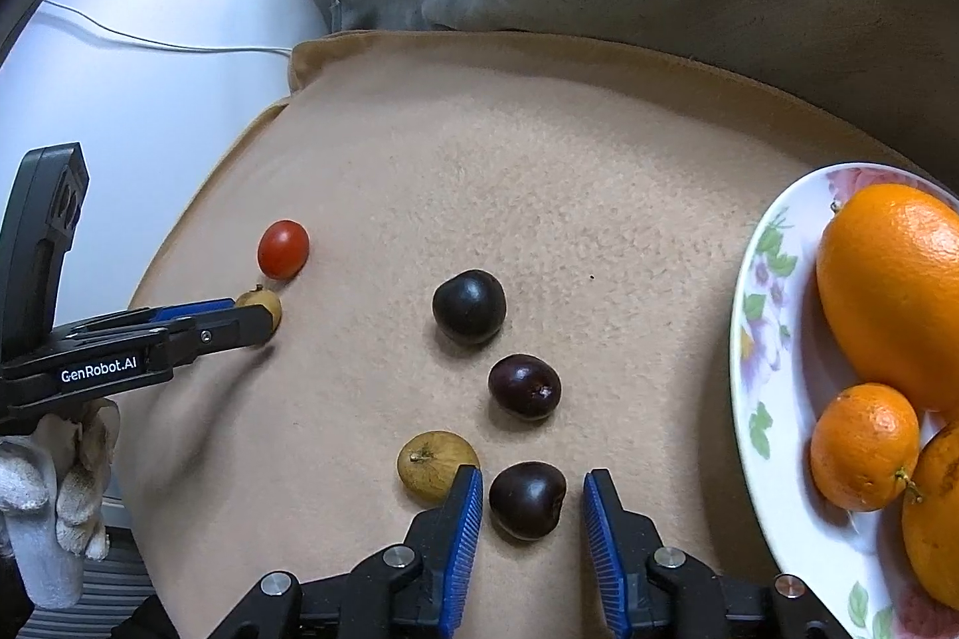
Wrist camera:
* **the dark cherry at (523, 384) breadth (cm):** 2.4
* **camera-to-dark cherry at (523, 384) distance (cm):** 12.7
